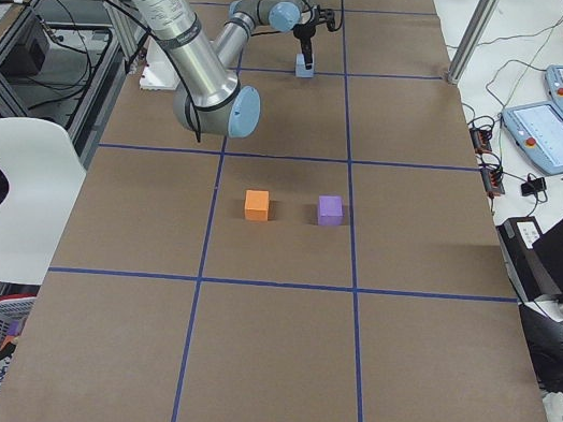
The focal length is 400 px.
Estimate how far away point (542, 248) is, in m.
1.00
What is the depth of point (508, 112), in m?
1.46
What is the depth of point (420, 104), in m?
1.37
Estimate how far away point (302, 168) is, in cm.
121.7
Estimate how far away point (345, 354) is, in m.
0.92
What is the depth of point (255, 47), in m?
1.55
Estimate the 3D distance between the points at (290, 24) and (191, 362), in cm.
88.8
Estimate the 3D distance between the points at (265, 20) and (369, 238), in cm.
67.7
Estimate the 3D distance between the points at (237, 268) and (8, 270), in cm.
96.4
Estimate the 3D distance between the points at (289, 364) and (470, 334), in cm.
43.3
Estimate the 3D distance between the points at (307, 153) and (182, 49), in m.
0.60
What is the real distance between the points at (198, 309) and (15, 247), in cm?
92.5
